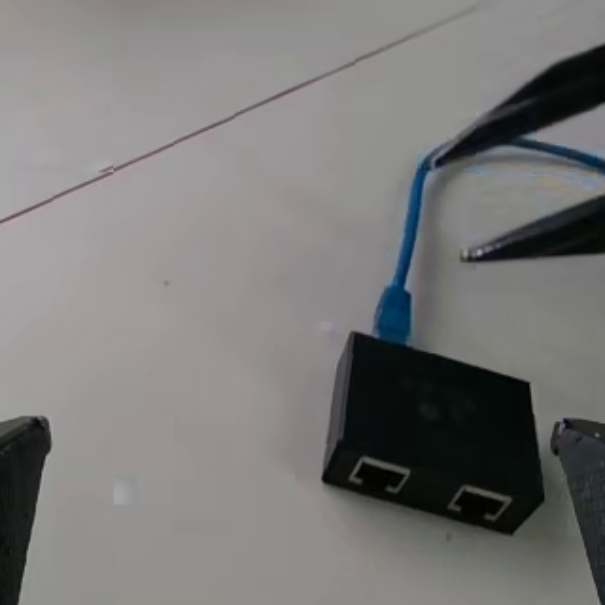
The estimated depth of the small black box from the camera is 19.5 centimeters.
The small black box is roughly 5.7 centimeters across.
